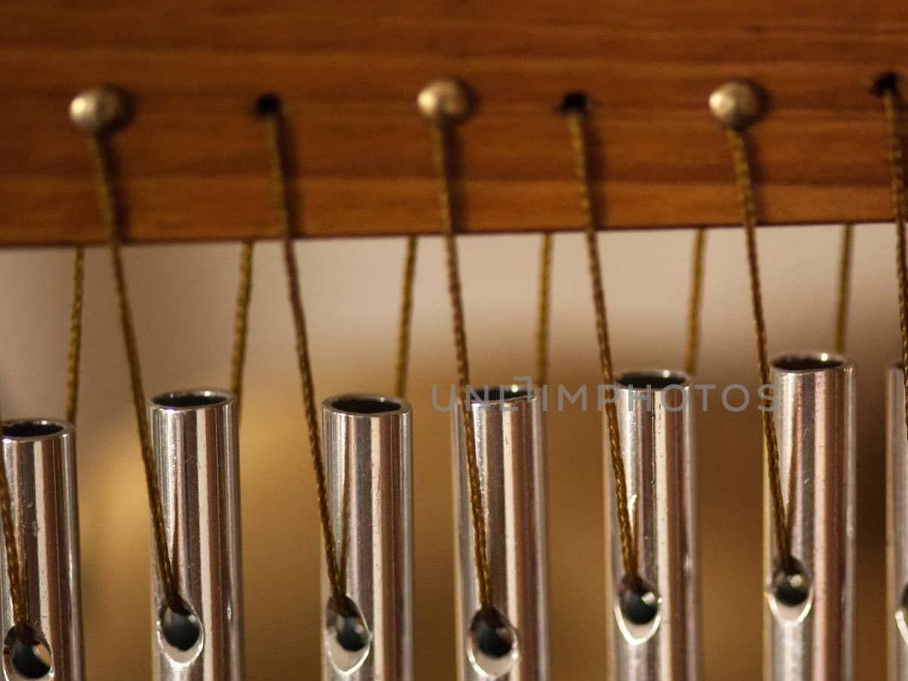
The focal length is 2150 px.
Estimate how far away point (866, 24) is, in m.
0.233
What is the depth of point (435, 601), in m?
0.312
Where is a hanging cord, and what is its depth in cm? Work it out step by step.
Location: (444, 200)
Opposite edges: (437, 84), (484, 609)
Size in the image = sqrt((484 - 437)**2 + (609 - 84)**2) = 527 px
Actual size ~ 5.6 cm
Depth = focal length * actual size / size in the image = 2150 * 5.6 / 527 = 22.8 cm
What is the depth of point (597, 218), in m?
0.234
